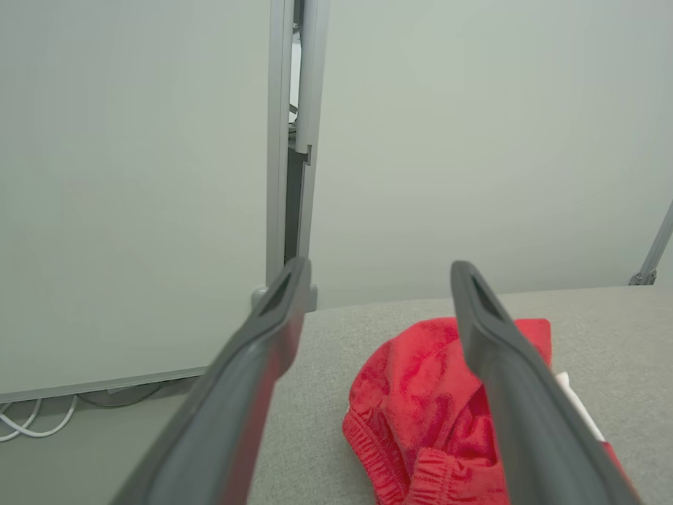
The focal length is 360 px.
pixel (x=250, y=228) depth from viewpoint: 61.6 cm
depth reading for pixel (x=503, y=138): 67.6 cm
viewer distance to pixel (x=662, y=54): 68.4 cm
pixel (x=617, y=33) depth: 63.5 cm
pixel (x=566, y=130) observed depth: 70.9 cm
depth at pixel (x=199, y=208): 58.1 cm
